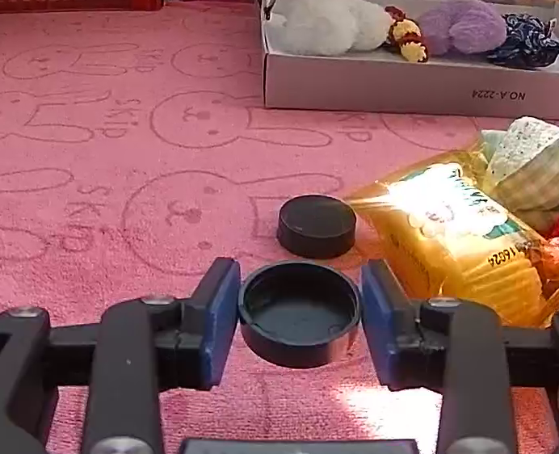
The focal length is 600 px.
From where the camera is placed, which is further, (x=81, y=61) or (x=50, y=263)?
(x=81, y=61)

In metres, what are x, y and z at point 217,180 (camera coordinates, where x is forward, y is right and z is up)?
(0.300, -0.031, 0.023)

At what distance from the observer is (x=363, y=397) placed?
0.632 feet

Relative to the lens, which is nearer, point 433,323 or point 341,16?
point 433,323

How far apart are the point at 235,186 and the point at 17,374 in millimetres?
223

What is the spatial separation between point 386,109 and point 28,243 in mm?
230

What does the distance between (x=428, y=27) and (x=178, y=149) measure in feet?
0.839

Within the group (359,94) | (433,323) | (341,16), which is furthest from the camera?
(341,16)

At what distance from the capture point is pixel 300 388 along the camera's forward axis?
0.196 m

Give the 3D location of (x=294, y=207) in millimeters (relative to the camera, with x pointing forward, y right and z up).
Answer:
(265, 6, 9)

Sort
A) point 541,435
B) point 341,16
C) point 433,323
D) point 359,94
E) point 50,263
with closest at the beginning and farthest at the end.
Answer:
point 433,323, point 541,435, point 50,263, point 359,94, point 341,16

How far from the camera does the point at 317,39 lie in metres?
0.437

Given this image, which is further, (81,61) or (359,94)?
(81,61)

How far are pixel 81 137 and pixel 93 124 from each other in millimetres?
17

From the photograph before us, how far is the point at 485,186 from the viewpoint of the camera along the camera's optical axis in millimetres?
234

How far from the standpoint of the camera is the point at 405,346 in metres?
0.105

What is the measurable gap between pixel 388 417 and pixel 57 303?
4.99 inches

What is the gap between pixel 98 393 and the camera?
0.076m

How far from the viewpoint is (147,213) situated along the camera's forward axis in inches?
10.74

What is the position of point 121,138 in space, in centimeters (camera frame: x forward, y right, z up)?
(33.1, -8.9, 4.8)

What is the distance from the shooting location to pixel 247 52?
0.464 meters

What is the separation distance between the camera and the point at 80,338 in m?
0.100

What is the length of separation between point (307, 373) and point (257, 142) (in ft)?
0.548
